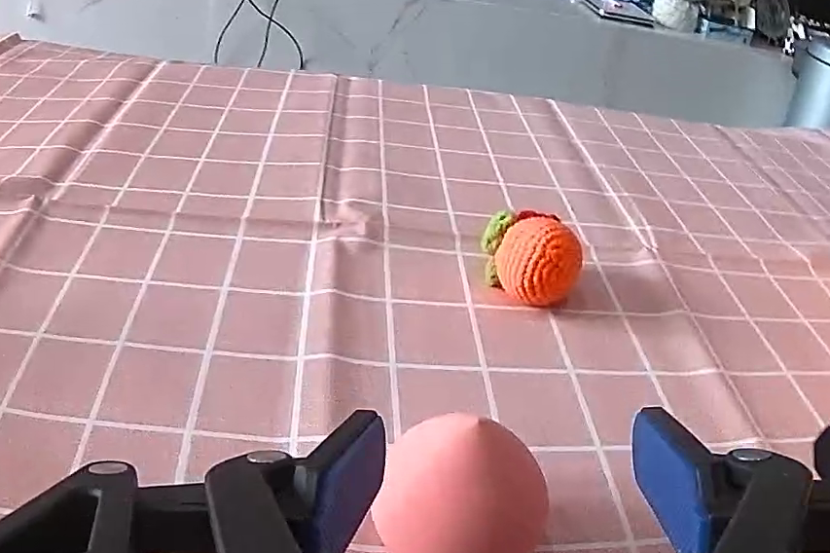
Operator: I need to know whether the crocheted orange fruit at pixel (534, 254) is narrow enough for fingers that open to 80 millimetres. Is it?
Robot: yep
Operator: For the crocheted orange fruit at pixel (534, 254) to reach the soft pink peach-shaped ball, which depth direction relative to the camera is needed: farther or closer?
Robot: closer
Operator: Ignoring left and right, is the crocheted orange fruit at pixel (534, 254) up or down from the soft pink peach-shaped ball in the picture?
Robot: up
